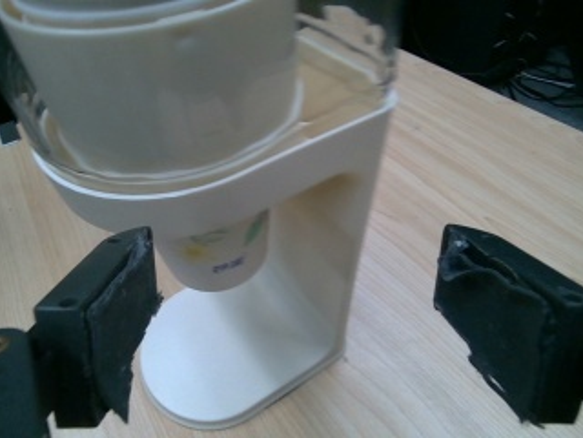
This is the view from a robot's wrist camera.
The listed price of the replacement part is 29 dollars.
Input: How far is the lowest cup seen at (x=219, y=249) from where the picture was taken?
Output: 15.6 cm
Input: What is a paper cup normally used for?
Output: Holding beverages for drinking.
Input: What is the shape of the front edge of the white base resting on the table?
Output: The front edge of the base is rounded.
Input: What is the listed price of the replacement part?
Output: 29 dollars.
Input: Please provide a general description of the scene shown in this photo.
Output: A cream-coloured plastic dispenser stands on a light wooden surface, with a decorated cup visible beneath its upper section. Two black gripper fingers extend into the view from the left and right. Dark cables can be seen in the background at the upper right.
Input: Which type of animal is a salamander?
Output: A salamander is an amphibian.
